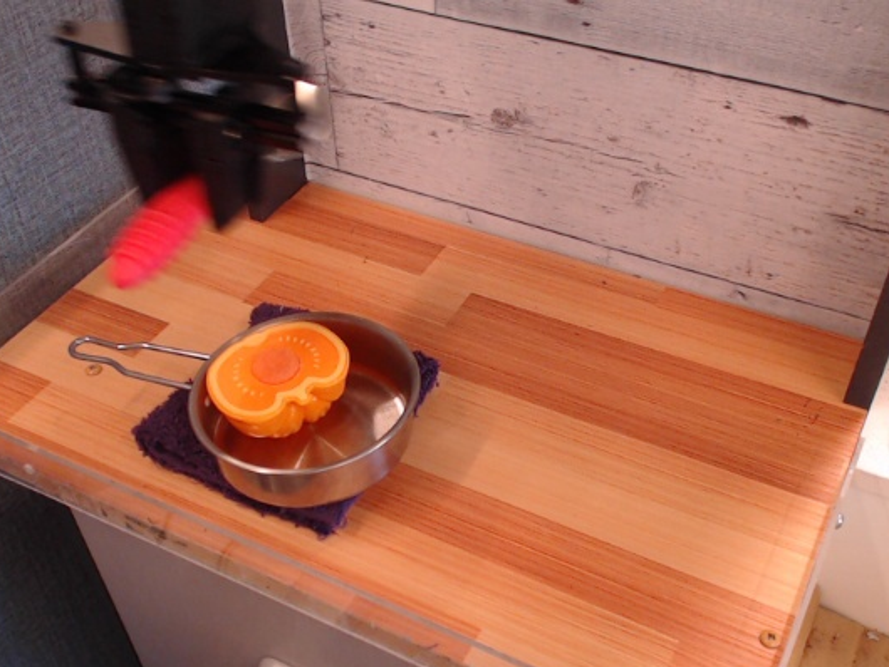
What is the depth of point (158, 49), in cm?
34.9
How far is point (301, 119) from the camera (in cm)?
36.0
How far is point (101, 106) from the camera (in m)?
0.386
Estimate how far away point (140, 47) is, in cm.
35.2
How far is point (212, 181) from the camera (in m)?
0.377
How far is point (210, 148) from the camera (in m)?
0.365
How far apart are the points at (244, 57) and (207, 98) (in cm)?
2.6
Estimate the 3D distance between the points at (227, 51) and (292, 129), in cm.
3.7
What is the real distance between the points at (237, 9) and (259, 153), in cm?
5.2
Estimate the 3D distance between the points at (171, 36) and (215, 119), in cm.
3.0
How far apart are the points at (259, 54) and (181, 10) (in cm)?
3.0
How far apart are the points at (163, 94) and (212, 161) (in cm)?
3.2
